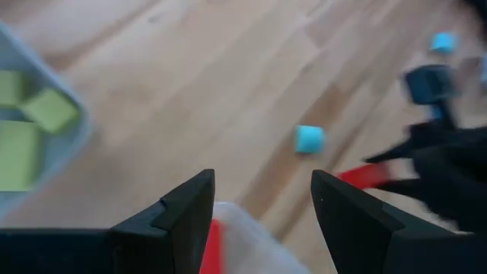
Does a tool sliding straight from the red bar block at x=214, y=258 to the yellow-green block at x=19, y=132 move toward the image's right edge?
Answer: no
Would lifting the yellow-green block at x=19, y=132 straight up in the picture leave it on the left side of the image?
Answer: yes
